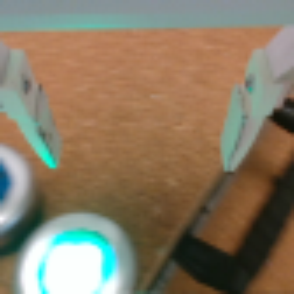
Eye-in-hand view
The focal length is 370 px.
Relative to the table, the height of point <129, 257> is 3.3 cm.
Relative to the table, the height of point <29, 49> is 0.0 cm.
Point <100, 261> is 3.8 cm above the table.
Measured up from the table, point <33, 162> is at 0.0 cm.
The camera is 25.4 cm above the table.
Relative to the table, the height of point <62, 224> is 3.7 cm.
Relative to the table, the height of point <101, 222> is 3.6 cm.
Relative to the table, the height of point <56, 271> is 3.9 cm.
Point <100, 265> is 3.8 cm above the table.
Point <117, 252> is 3.6 cm above the table.
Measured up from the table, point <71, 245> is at 3.9 cm.
